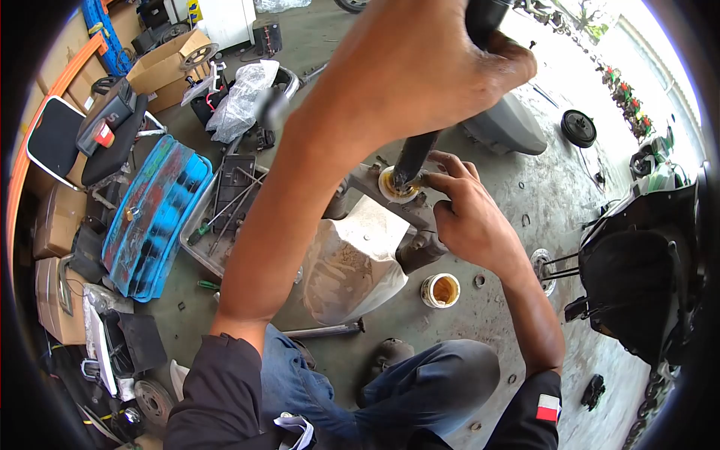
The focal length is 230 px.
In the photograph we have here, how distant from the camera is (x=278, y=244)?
0.158m

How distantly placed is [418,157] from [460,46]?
168 mm

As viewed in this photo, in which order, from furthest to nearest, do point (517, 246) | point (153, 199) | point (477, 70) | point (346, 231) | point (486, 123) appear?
1. point (486, 123)
2. point (153, 199)
3. point (346, 231)
4. point (517, 246)
5. point (477, 70)

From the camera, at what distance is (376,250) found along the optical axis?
41.6 cm

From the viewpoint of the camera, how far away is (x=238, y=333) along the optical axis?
205 mm

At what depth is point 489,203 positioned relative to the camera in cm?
20.9

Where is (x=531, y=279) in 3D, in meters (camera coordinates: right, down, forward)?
(0.182, 0.060, 0.192)

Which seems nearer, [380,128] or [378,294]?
[380,128]

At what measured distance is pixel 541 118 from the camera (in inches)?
45.09

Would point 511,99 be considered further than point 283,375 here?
Yes

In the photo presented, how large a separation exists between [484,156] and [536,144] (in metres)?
0.278

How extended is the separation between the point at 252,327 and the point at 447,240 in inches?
9.16

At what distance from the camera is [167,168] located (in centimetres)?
53.4

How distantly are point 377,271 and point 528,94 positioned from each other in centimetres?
186.2

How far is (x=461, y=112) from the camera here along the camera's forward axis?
0.303 feet

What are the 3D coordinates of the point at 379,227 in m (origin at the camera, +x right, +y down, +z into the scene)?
(0.035, 0.009, 0.447)

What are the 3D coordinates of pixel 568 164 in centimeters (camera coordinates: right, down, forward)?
(140.5, -40.1, 104.4)

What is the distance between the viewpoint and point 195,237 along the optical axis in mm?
660

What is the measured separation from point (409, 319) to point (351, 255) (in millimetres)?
415

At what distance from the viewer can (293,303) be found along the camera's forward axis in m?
0.645

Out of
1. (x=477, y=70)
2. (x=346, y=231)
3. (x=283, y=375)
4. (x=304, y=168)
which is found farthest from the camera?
(x=346, y=231)

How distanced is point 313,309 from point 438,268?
0.461 m

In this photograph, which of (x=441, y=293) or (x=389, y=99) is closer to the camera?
(x=389, y=99)
